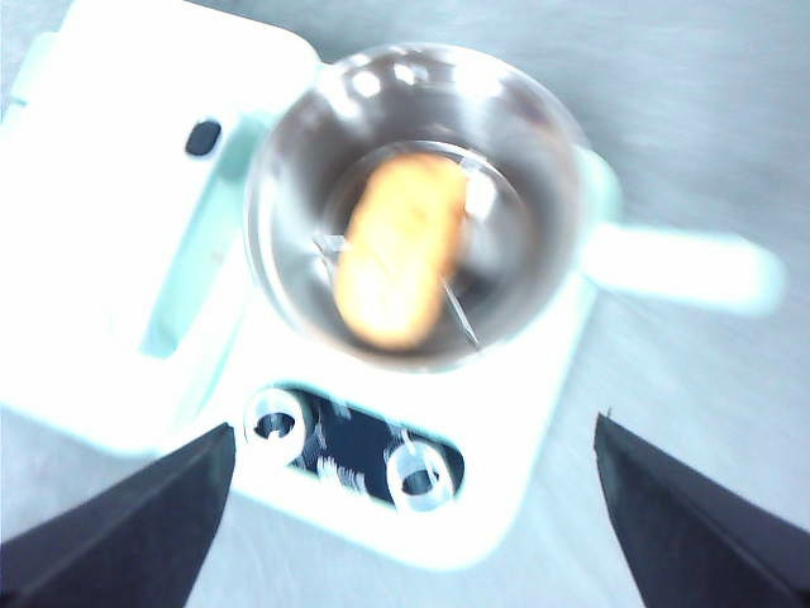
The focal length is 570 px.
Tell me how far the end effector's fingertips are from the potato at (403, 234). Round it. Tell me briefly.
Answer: About 15 cm from the potato at (403, 234).
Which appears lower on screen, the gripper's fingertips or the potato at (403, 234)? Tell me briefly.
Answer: The gripper's fingertips are lower in the camera image.
